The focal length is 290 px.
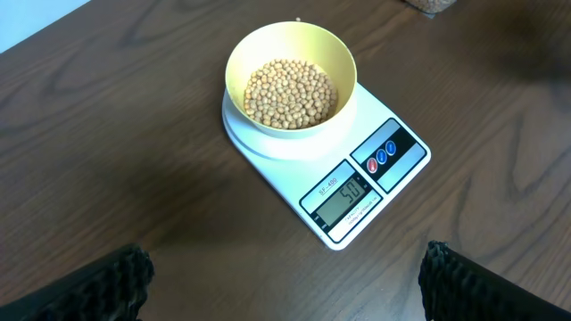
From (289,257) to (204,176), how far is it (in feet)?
0.403

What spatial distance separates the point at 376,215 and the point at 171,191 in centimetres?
21.6

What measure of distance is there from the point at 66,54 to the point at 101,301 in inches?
16.71

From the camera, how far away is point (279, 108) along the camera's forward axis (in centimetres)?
28.4

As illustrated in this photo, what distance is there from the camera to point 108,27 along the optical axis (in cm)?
39.3

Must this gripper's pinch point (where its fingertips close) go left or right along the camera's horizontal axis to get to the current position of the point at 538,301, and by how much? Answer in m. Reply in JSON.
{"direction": "right", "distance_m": 0.055}

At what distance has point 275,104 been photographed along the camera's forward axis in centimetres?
28.7

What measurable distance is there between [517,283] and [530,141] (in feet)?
0.528

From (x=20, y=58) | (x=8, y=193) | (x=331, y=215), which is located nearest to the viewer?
(x=331, y=215)

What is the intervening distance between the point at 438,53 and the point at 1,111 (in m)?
0.546

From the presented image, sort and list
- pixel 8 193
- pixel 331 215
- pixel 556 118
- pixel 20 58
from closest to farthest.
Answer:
pixel 331 215, pixel 8 193, pixel 556 118, pixel 20 58

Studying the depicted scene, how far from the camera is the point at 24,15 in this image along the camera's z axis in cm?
37.2

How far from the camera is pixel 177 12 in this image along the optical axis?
40.2 centimetres

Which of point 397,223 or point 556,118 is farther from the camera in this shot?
point 556,118

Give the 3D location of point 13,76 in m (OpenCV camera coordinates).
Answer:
(-0.347, -0.107, 0.363)

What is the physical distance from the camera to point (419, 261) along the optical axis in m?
0.280

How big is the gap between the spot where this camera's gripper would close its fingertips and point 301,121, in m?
0.197

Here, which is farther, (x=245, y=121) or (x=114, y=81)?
(x=114, y=81)

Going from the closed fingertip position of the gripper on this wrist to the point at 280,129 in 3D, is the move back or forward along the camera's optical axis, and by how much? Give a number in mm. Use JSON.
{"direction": "forward", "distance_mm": 155}

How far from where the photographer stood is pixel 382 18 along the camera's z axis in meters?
0.396

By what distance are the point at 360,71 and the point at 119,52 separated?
0.314m

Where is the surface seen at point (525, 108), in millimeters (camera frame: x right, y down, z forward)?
(284, -63, 343)

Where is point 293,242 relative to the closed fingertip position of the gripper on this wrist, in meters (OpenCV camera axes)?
(0.007, 0.047, 0.192)

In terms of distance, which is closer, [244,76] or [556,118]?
[244,76]

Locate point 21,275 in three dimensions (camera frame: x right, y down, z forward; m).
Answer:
(-0.256, 0.110, 0.277)

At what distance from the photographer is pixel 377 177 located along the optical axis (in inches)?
11.57

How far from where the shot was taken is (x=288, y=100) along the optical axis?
0.290m
